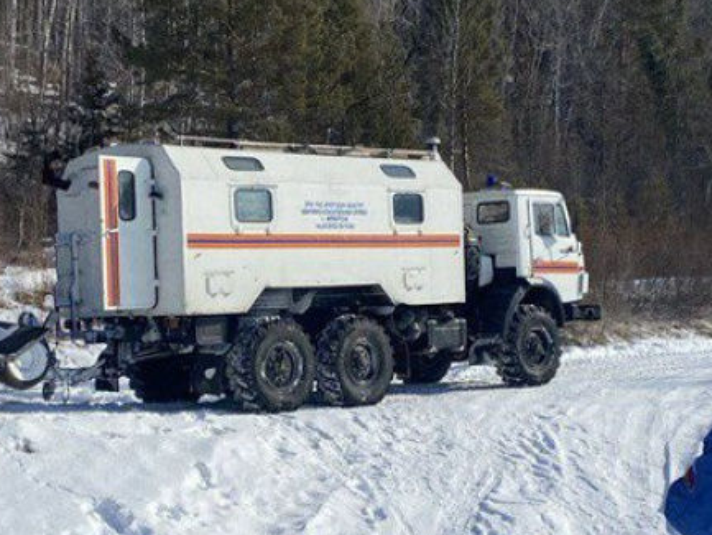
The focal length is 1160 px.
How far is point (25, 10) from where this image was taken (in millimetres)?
50873

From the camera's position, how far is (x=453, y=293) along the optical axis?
617 inches

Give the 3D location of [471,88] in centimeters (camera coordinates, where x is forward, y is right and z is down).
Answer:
(3583, 354, -551)

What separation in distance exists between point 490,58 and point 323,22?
9.42m

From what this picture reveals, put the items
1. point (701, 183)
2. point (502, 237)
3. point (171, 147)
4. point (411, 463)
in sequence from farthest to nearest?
point (701, 183), point (502, 237), point (171, 147), point (411, 463)

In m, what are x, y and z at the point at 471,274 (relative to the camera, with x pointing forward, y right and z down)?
(16.66, 1.64, 0.09)

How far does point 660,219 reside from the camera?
40.0 m

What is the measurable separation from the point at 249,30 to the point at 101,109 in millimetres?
6277

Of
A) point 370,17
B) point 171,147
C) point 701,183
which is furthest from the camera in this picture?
point 701,183

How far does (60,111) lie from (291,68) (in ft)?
50.1

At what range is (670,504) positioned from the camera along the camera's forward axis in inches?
144

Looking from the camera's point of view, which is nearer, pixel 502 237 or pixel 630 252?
pixel 502 237

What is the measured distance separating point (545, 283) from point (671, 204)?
32.8 meters

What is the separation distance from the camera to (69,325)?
13071 mm

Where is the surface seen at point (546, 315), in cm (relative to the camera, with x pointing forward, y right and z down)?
(1686, 275, 69)

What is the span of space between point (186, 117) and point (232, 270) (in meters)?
16.2

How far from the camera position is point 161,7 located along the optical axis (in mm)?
27870

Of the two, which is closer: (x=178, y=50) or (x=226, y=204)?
(x=226, y=204)

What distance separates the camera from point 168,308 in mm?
12946

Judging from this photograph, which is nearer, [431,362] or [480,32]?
[431,362]

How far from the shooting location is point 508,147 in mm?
43020

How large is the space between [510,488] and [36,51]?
140 ft

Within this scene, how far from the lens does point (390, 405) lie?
14.3 m
